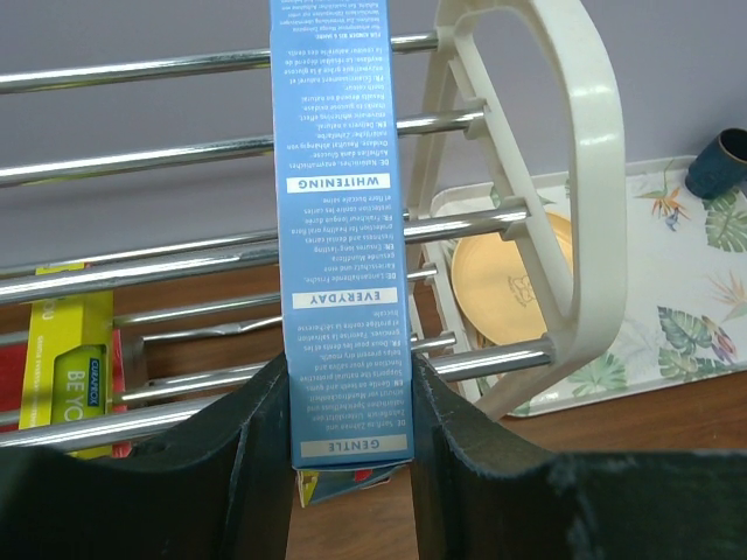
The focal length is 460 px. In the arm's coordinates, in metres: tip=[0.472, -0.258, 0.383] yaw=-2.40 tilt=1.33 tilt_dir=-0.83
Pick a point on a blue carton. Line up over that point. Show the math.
Blue carton: pixel (343, 273)
Spot straight below the gripper: (355, 358)
Gap right in the picture: about -0.003 m
Gap up in the picture: about 0.010 m
Picture right, in the arm's axes = (cos(yaw), sin(yaw)) = (cos(-2.40), sin(-2.40)) = (-0.737, -0.675)
Picture up, in the arm's axes = (-sin(yaw), cos(yaw)) = (0.675, -0.737)
Move = gap right * picture right + gap up * picture up = -0.003 * (-0.737, -0.675) + 0.010 * (0.675, -0.737) = (0.009, -0.005) m
Target = tip + move = (0.472, -0.258) + (0.009, -0.005) = (0.481, -0.263) m
Distance to move = sqrt(0.009^2 + (-0.005)^2) = 0.010 m
Lined up before the move (within 0.02 m)? 0.010 < 0.02, so yes
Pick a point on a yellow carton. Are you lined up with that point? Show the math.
Yellow carton: pixel (68, 355)
Spot straight below the gripper: (355, 358)
Gap right in the picture: about -0.185 m
Gap up in the picture: about 0.047 m
Picture right, in the arm's axes = (cos(yaw), sin(yaw)) = (cos(-2.40), sin(-2.40)) = (-0.737, -0.675)
Picture up, in the arm's axes = (-sin(yaw), cos(yaw)) = (0.675, -0.737)
Move = gap right * picture right + gap up * picture up = -0.185 * (-0.737, -0.675) + 0.047 * (0.675, -0.737) = (0.168, 0.090) m
Target = tip + move = (0.472, -0.258) + (0.168, 0.090) = (0.640, -0.168) m
Distance to move = sqrt(0.168^2 + 0.090^2) = 0.191 m
Lined up (within 0.02 m)? 0.191 >= 0.02, so no
